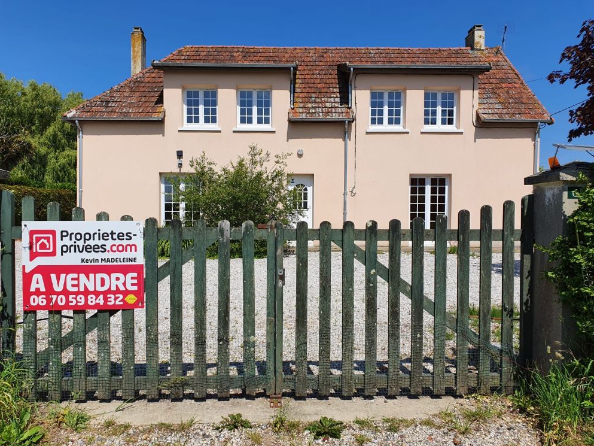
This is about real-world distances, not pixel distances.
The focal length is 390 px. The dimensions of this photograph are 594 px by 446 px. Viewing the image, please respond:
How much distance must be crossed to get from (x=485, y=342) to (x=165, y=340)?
359 cm

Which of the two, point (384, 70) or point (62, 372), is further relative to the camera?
point (384, 70)

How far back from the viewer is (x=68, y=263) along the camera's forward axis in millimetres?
3123

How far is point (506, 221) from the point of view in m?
3.35

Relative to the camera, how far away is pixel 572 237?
9.79 ft

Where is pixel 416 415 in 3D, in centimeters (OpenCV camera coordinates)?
(95, 154, 309)

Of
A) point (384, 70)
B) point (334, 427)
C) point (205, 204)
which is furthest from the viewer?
point (384, 70)

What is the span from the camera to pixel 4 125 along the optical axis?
23282mm

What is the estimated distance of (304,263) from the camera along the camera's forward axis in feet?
10.6

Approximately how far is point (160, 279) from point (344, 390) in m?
1.82

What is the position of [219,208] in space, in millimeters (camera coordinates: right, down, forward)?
(-2275, -440, 11406)

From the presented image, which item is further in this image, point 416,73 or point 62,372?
point 416,73

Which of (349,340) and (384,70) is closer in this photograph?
(349,340)

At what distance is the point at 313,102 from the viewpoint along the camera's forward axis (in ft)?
44.7

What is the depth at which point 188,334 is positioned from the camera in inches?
195

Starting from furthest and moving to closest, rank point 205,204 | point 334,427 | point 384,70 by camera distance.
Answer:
point 384,70
point 205,204
point 334,427

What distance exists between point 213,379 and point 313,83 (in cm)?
1265

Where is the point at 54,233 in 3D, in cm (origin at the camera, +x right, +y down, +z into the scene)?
(-196, 8, 311)

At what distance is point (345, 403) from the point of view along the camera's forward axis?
327 cm

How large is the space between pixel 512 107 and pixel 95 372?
14.8 m

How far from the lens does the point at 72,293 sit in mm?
3115

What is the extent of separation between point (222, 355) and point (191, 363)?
104 centimetres

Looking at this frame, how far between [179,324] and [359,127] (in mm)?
11529
